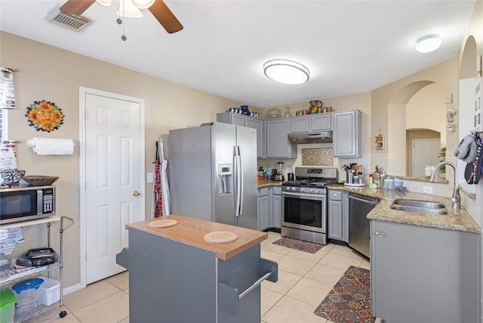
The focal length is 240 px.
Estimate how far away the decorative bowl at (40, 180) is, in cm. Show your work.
Edges: (22, 178), (59, 178)
Physical size ≈ 31.7 cm
Apparent size = 59 - 22 = 37 px
Distance from the camera = focal length × physical size / apparent size = 240 × 31.7 / 37 = 205.6 cm
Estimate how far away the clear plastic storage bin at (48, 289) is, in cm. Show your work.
Edges: (48, 277), (48, 306)
Physical size ≈ 25.6 cm
Apparent size = 306 - 277 = 29 px
Distance from the camera = focal length × physical size / apparent size = 240 × 25.6 / 29 = 211.9 cm
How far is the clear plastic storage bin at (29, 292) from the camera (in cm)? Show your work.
Edges: (12, 290), (44, 280)
Physical size ≈ 29.1 cm
Apparent size = √((44 - 12)² + (290 - 280)²) = 34 px
Distance from the camera = focal length × physical size / apparent size = 240 × 29.1 / 34 = 205.4 cm
